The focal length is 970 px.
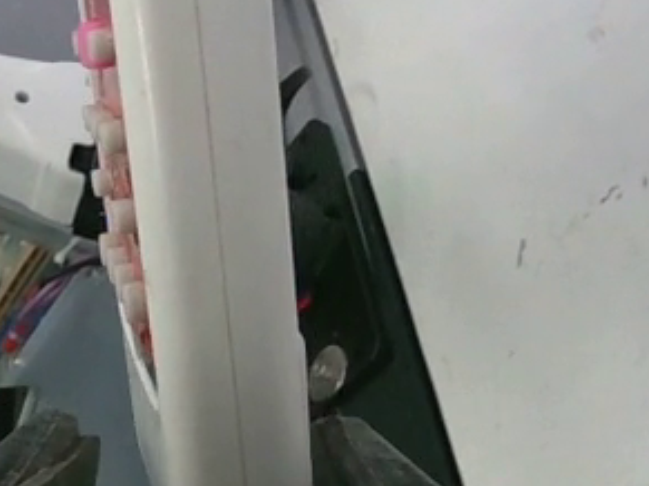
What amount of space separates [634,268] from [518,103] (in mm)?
123

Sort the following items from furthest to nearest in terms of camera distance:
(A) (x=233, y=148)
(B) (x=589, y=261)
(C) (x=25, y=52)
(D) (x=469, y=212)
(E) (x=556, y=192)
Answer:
(C) (x=25, y=52) → (D) (x=469, y=212) → (E) (x=556, y=192) → (B) (x=589, y=261) → (A) (x=233, y=148)

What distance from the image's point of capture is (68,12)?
74.9cm

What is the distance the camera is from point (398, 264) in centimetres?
49.1

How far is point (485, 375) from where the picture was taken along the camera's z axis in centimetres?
40.9

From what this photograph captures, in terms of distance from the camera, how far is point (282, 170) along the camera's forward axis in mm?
103

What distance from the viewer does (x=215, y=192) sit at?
0.328ft

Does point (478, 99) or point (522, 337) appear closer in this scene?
point (522, 337)

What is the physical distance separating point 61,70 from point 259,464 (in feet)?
1.28

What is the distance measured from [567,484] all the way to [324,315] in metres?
0.19

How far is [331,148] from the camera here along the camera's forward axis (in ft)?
1.91

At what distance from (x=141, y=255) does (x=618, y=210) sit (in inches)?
12.30

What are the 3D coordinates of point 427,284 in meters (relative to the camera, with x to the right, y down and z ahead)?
(0.047, 0.020, 0.466)

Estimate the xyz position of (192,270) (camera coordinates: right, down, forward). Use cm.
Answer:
(-1.4, 0.3, 10.1)

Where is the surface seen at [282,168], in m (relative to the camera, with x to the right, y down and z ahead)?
(-0.005, -0.008, 0.103)

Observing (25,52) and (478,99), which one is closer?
(478,99)

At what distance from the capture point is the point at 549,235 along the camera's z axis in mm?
413

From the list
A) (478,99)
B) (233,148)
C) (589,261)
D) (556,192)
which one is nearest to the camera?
(233,148)

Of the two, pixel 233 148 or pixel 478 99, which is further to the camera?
pixel 478 99

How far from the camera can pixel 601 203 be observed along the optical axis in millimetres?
396

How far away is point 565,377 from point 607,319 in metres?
0.03

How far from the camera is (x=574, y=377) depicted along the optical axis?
1.215 feet

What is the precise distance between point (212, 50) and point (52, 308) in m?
0.89
